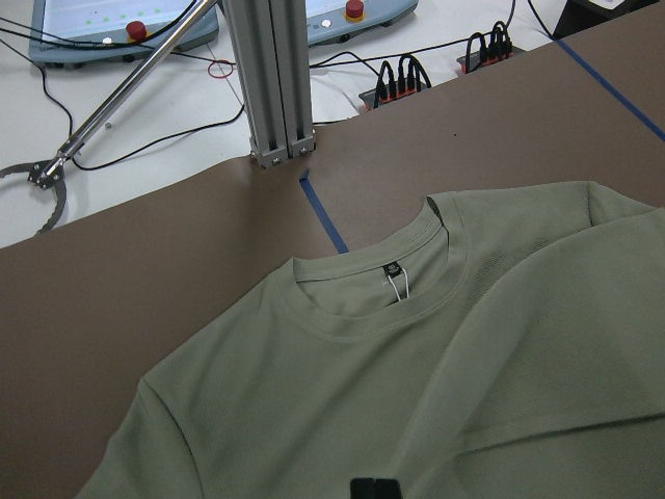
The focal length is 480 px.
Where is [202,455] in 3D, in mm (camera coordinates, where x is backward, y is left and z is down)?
(-382, 105, 165)

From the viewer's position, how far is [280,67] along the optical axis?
428 millimetres

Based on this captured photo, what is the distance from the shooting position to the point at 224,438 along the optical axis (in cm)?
38.9

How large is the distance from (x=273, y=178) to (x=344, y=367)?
0.725 ft

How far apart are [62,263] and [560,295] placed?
479 millimetres

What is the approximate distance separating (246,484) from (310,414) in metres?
0.071

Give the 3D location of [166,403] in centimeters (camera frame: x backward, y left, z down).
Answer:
(-40.1, 14.0, 13.0)

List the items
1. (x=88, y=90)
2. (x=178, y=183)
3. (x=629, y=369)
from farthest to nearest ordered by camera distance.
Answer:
(x=88, y=90)
(x=178, y=183)
(x=629, y=369)

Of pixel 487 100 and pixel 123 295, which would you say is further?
pixel 487 100

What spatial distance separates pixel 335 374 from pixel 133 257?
0.231 metres

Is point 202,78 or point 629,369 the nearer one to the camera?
point 629,369

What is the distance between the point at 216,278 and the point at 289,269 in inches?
2.78

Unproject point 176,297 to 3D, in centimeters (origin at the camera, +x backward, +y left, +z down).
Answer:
(-45.3, 14.9, 4.7)

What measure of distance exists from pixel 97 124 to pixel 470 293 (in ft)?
1.797

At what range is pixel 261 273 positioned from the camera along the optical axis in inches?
18.34

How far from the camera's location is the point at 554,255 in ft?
1.517

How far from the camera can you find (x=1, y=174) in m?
0.644

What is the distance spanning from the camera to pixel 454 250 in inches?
18.76

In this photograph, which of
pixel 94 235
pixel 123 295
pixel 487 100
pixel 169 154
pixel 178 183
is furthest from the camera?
pixel 169 154

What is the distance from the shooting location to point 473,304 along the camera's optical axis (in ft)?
1.471

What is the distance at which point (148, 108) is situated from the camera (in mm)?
726

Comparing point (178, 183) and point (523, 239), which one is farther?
point (178, 183)

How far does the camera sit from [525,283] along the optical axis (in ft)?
1.476
